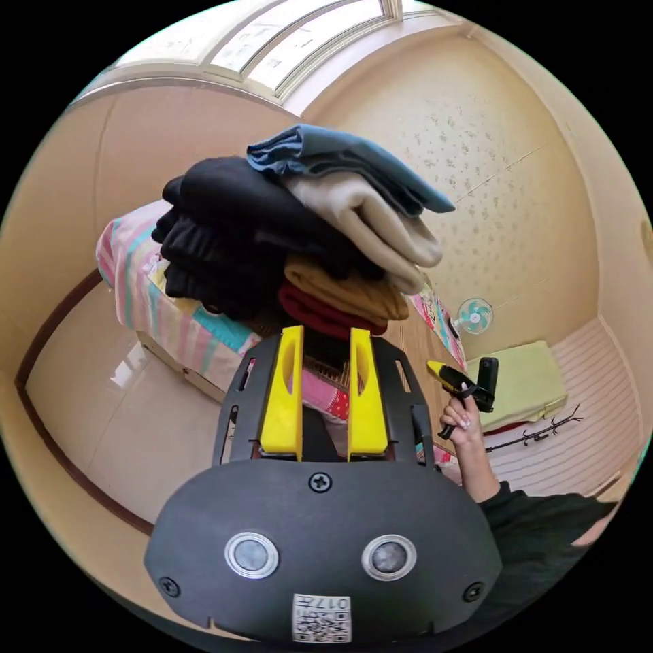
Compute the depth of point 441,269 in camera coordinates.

About 187.7cm.

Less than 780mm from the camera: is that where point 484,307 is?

No.

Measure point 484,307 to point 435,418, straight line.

About 163.7cm.

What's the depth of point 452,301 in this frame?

About 209.6cm.

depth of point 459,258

About 173.2cm.

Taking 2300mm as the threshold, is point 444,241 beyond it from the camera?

No.

